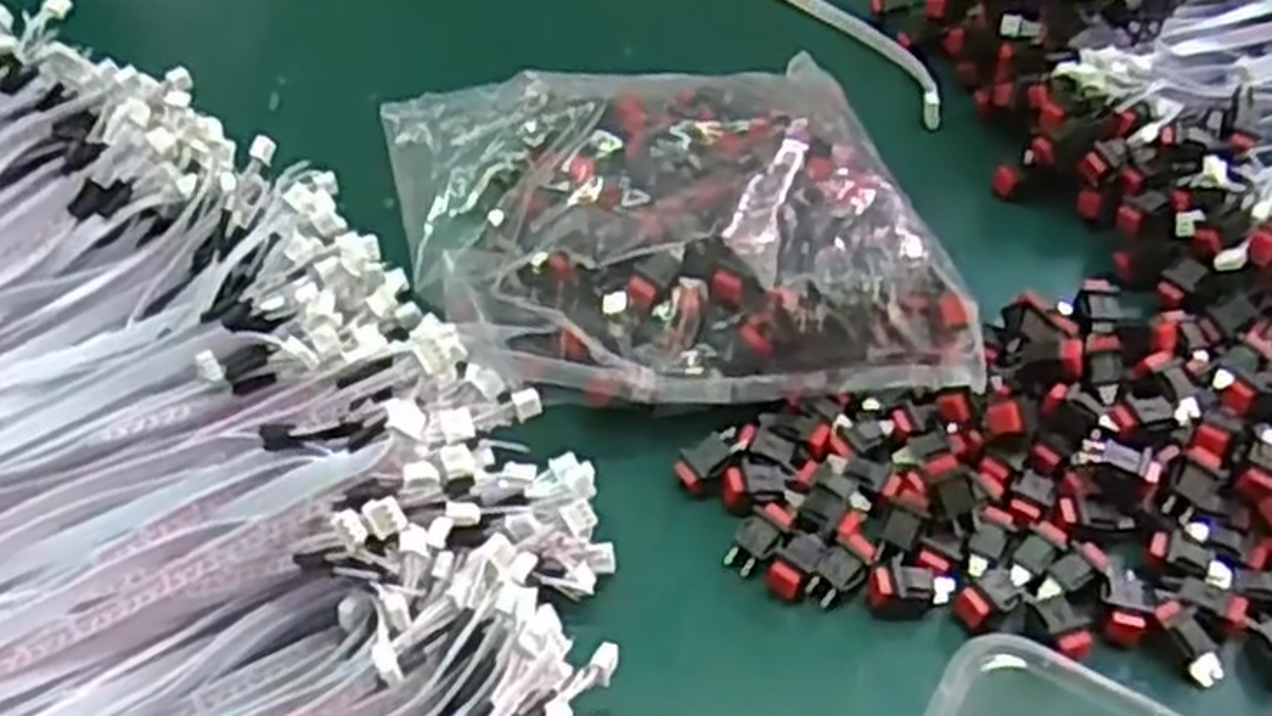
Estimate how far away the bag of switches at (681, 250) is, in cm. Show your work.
Endpoints: (412, 284), (950, 257)
True span ≈ 20.6 cm
Span in the image = √((950 - 412)² + (284 - 257)²) = 539 px
Focal length ≈ 1170 px
Distance = focal length · true span / span in the image = 1170 · 20.6 / 539 = 44.7 cm
